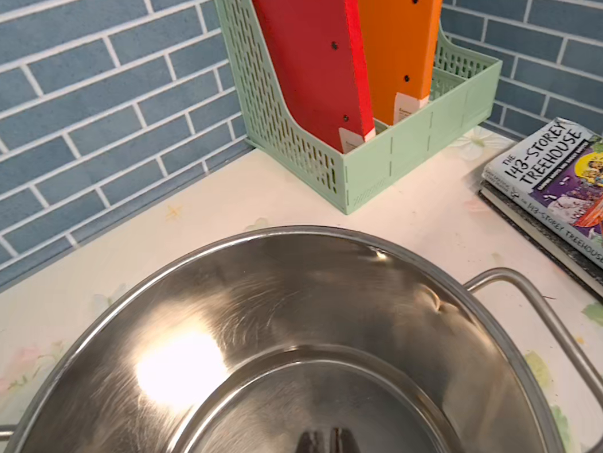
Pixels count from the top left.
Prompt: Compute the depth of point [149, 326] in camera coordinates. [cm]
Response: 27

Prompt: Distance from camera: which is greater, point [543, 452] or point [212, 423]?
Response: point [212, 423]

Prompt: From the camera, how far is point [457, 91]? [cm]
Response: 53

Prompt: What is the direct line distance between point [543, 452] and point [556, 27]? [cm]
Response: 55

